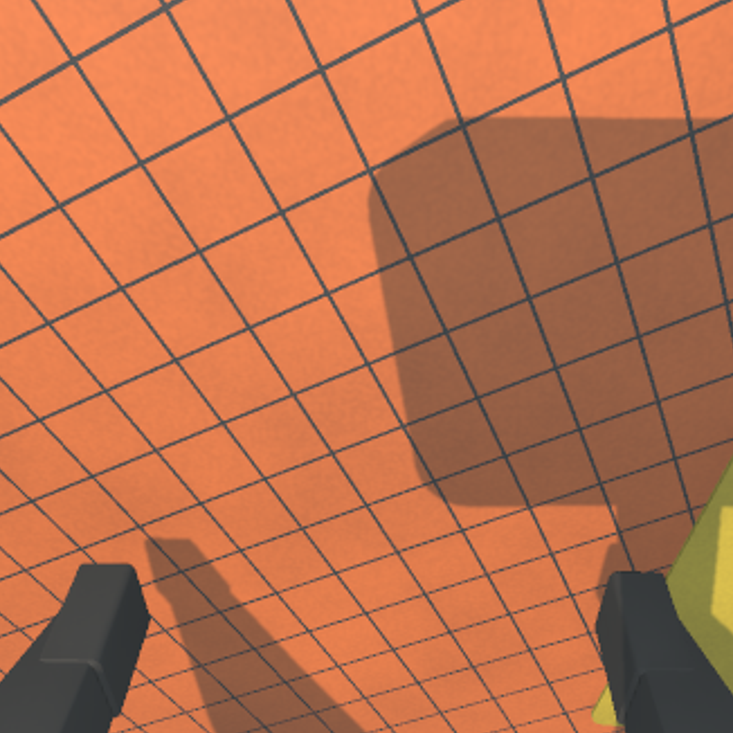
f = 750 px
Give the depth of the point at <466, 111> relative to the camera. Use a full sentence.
From the lens, the point at <466, 111> is about 8.0cm away.

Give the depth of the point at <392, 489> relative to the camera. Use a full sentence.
From the lens, the point at <392, 489> is about 10.6cm away.

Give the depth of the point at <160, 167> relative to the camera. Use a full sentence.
From the lens, the point at <160, 167> is about 8.4cm away.

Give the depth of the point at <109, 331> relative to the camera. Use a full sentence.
From the lens, the point at <109, 331> is about 9.4cm away.

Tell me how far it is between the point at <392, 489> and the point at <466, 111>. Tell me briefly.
Straight-line distance, the point at <392, 489> to the point at <466, 111>: 5.1cm.

